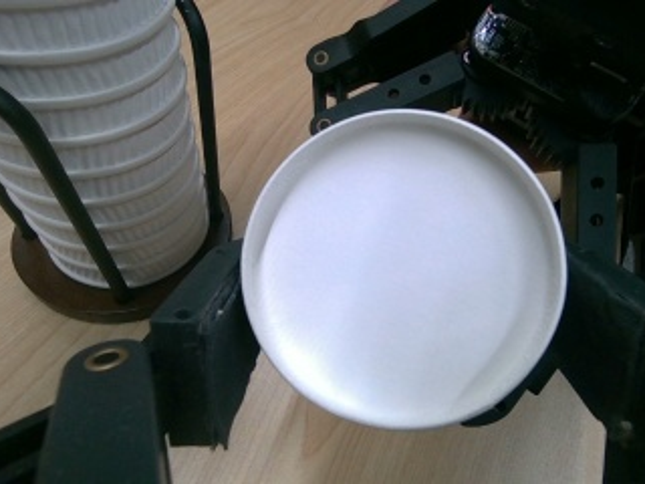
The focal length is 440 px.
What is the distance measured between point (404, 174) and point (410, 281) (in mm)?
19

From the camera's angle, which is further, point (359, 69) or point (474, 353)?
point (359, 69)

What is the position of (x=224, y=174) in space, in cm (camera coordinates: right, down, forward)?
(-6.3, -4.4, 28.8)

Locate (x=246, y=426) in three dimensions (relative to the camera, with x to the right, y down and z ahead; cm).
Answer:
(-3.3, 8.2, 19.6)

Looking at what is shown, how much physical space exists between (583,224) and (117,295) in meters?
0.193

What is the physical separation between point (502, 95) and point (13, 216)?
0.735 ft

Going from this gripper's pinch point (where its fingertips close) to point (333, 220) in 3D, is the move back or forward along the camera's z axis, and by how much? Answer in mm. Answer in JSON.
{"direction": "back", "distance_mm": 35}

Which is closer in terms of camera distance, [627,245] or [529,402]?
[627,245]

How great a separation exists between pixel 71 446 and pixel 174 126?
14.3 centimetres

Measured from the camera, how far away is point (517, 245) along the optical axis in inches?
2.85

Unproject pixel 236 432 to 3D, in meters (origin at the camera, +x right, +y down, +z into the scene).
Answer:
(-0.037, 0.084, 0.194)

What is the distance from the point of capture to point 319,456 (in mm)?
191

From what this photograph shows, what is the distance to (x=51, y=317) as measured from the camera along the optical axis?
0.719ft

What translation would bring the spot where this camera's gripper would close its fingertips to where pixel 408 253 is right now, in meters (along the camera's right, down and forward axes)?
(-0.003, -0.006, -0.037)

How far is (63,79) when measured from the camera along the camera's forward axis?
0.133 meters

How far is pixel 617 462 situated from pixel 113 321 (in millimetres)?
211

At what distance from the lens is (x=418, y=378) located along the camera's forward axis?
7.2cm

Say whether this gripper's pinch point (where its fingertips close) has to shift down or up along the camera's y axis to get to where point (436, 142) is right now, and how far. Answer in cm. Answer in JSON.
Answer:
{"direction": "up", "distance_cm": 2.5}

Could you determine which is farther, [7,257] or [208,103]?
[7,257]

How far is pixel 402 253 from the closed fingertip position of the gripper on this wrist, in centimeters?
3.8

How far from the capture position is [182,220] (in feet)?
0.690

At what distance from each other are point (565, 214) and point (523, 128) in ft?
0.093

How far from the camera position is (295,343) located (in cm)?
7.6

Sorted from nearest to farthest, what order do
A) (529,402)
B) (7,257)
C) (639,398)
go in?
(639,398) < (529,402) < (7,257)

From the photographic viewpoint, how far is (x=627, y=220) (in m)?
0.120

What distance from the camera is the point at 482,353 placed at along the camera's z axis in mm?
71

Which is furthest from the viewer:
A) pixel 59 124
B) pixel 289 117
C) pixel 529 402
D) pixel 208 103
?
pixel 289 117
